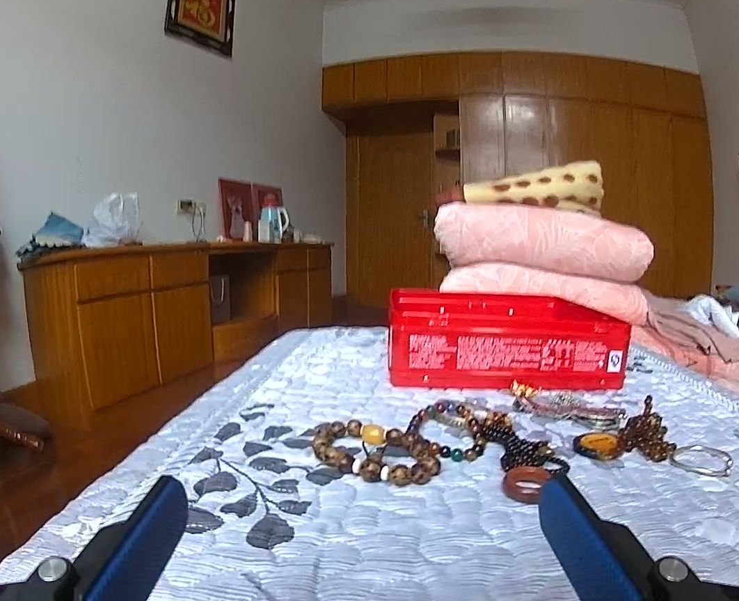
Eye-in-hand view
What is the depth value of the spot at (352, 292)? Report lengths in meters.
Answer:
4.56 m
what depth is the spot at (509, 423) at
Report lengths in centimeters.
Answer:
27 cm
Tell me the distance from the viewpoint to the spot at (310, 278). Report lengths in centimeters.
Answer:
295 cm
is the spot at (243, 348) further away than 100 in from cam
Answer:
No
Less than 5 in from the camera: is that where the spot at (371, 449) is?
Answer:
No
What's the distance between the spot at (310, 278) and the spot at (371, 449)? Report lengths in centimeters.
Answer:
273 cm
